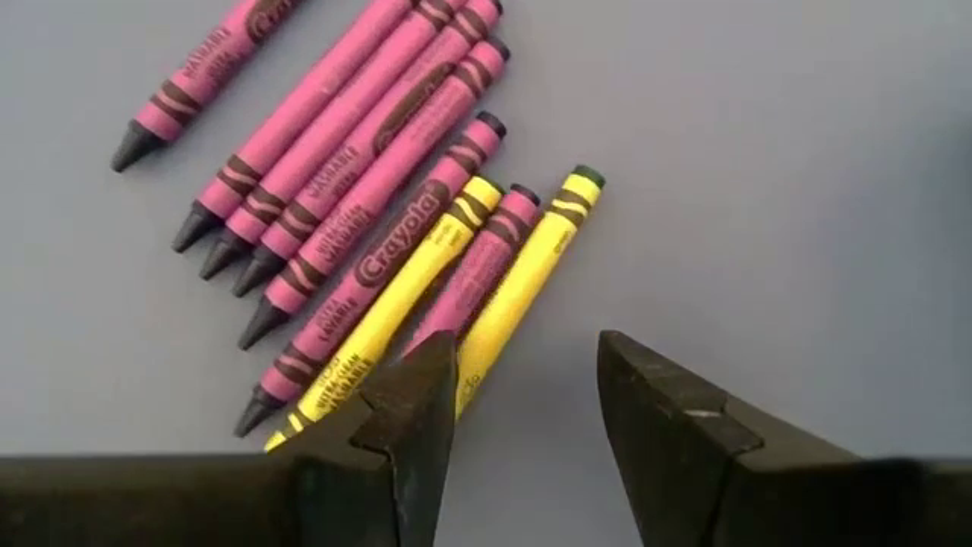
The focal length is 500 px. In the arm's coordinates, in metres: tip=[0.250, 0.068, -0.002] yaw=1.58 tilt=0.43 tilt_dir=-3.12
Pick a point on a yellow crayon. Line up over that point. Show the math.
Yellow crayon: at (523, 281)
Going straight down, the gripper lands at: (528, 353)
Gap right in the picture ≈ -0.002 m
Gap up in the picture ≈ 0.016 m
Picture right, in the arm's axes = (cos(yaw), sin(yaw)) = (cos(1.58), sin(1.58)) = (-0.009, 1.000)
Picture up, in the arm's axes = (-sin(yaw), cos(yaw)) = (-1.000, -0.009)
Move = gap right * picture right + gap up * picture up = -0.002 * (-0.009, 1.000) + 0.016 * (-1.000, -0.009) = (-0.016, -0.002) m
Goal = tip + move = (0.250, 0.068) + (-0.016, -0.002) = (0.234, 0.066) m
Length of the move = sqrt((-0.016)^2 + (-0.002)^2) = 0.016 m
Lined up before moving (within 0.02 m)? 0.016 < 0.02, so yes
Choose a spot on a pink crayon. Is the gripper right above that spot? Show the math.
Pink crayon: at (462, 297)
Going straight down, the gripper lands at: (528, 353)
Gap right in the picture ≈ -0.015 m
Gap up in the picture ≈ 0.013 m
Picture right, in the arm's axes = (cos(yaw), sin(yaw)) = (cos(1.58), sin(1.58)) = (-0.009, 1.000)
Picture up, in the arm's axes = (-sin(yaw), cos(yaw)) = (-1.000, -0.009)
Move = gap right * picture right + gap up * picture up = -0.015 * (-0.009, 1.000) + 0.013 * (-1.000, -0.009) = (-0.013, -0.015) m
Goal = tip + move = (0.250, 0.068) + (-0.013, -0.015) = (0.237, 0.053) m
Length of the move = sqrt((-0.013)^2 + (-0.015)^2) = 0.01985 m
Lined up (within 0.02 m)? 0.01985 < 0.02, so yes
